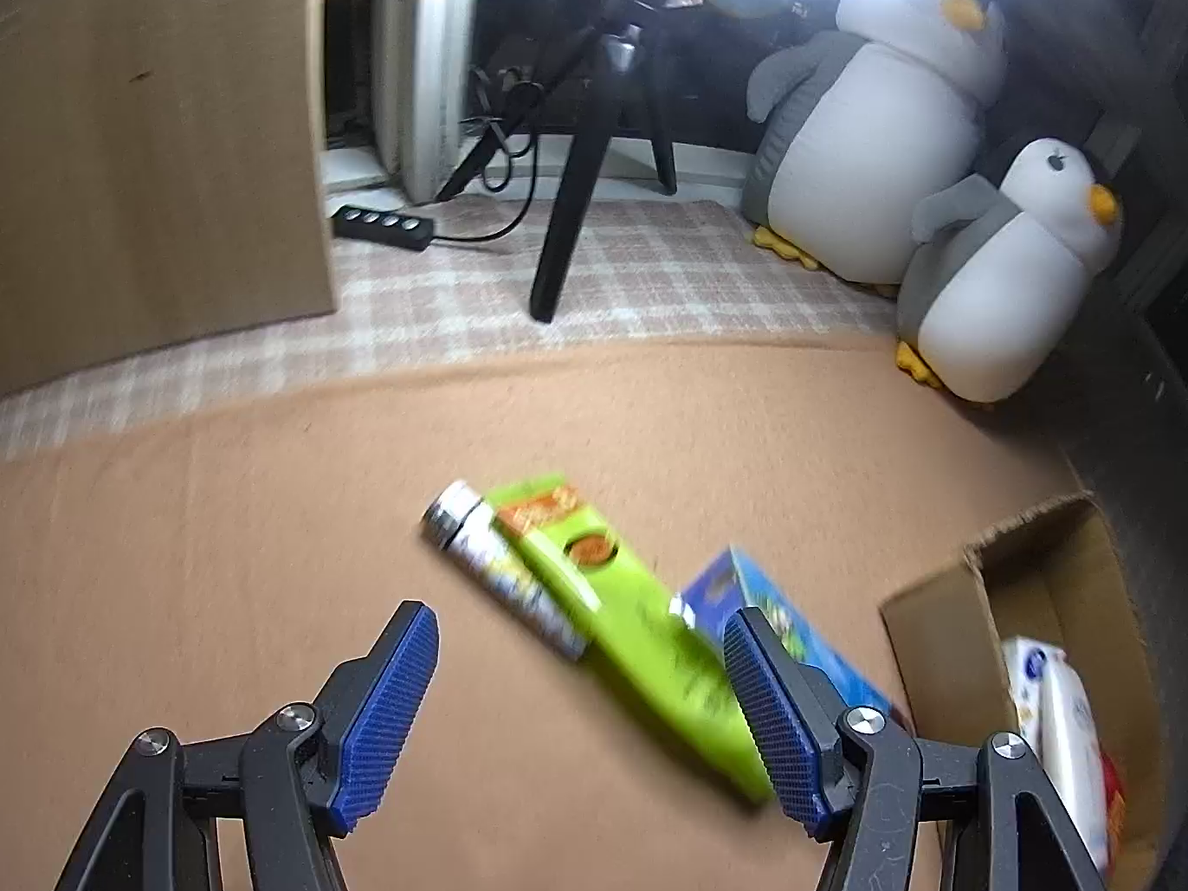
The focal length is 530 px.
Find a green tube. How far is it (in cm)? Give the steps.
Location: (590, 572)
Opposite edges: (611, 660), (670, 607)
Size in pixels = sqrt((670 - 611)**2 + (660 - 607)**2) = 79 px
True size ~ 2.7 cm
Distance from the camera = focal length * true size / size in pixels = 530 * 2.7 / 79 = 18.1 cm
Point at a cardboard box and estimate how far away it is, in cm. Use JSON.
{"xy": [951, 658], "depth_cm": 18.1}
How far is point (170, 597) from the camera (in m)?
0.156
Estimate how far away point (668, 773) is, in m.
0.164
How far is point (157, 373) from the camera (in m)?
0.203
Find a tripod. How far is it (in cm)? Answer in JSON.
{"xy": [619, 44], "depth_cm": 19.5}
